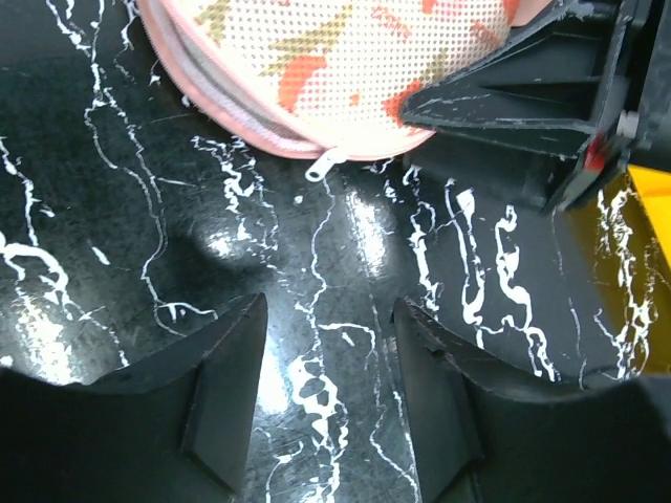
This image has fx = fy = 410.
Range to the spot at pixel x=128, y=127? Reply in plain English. The image puts the spot at pixel x=128, y=127 at a depth of 19.1 cm.
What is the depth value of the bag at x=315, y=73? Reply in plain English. The bag at x=315, y=73 is at a depth of 17.1 cm.
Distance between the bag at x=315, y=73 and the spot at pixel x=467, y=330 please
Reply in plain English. The spot at pixel x=467, y=330 lies at a distance from the bag at x=315, y=73 of about 20.2 cm.
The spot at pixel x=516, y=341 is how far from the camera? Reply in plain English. The estimated depth of the spot at pixel x=516, y=341 from the camera is 31.0 cm.
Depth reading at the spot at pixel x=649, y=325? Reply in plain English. In camera coordinates, the spot at pixel x=649, y=325 has a depth of 38.5 cm.
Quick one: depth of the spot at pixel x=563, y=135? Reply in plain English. Relative to the camera, the spot at pixel x=563, y=135 sits at a depth of 16.2 cm.
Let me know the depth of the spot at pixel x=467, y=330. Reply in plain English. The distance from the camera to the spot at pixel x=467, y=330 is 28.8 cm.
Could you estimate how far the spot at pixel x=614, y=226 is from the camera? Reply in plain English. The image puts the spot at pixel x=614, y=226 at a depth of 35.3 cm.
